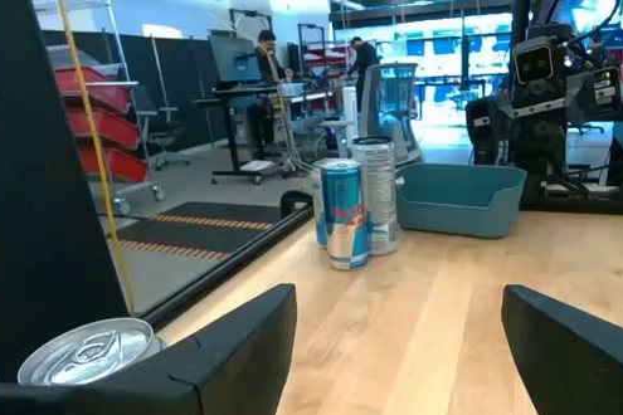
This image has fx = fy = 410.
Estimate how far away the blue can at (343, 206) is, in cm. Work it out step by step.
Real size: about 14.9 cm
Edges: (338, 160), (351, 268)
Apparent size = sqrt((351 - 338)^2 + (268 - 160)^2) = 109 px
Depth = focal length * real size / apparent size = 410 * 14.9 / 109 = 56.0 cm
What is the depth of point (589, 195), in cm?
75.3
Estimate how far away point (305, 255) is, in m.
0.62
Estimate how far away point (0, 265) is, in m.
1.17
